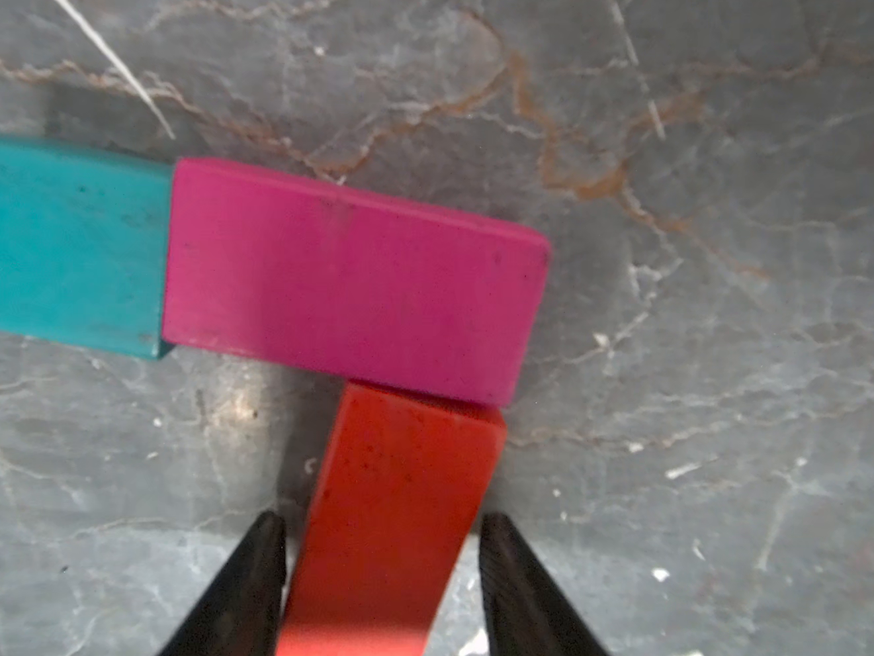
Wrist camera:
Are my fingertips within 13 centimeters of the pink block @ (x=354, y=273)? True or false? True
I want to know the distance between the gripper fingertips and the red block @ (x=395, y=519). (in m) 0.017 meters
